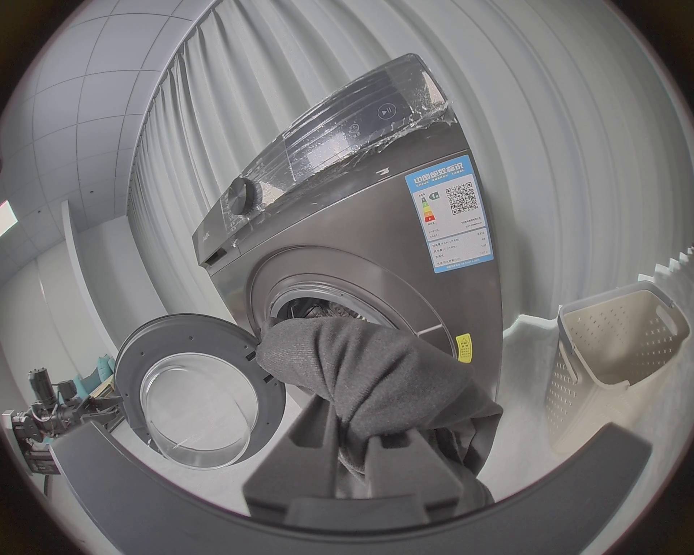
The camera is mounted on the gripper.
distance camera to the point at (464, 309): 8.1 inches.
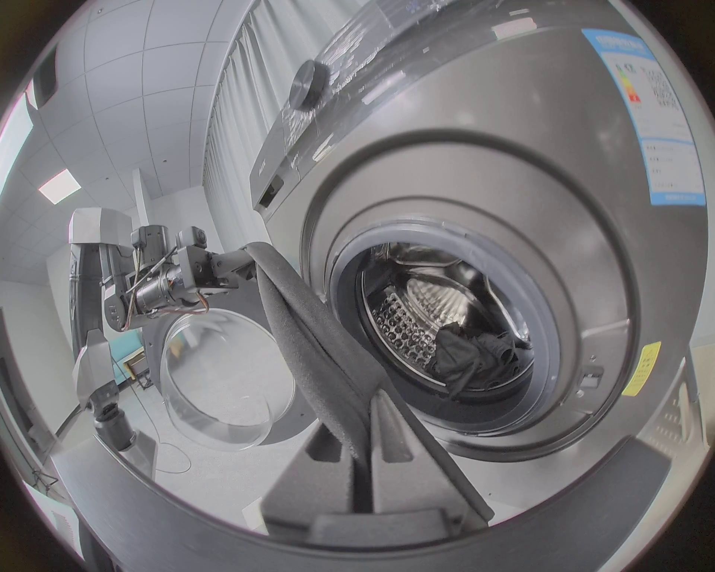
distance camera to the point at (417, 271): 20.9 inches.
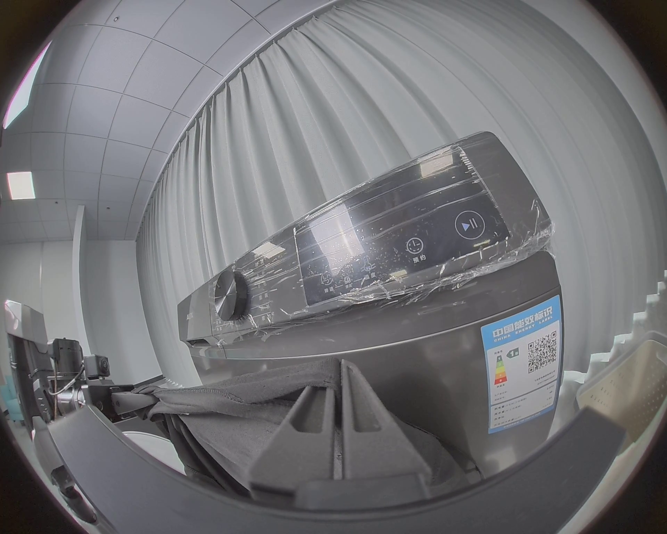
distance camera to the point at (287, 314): 6.2 inches.
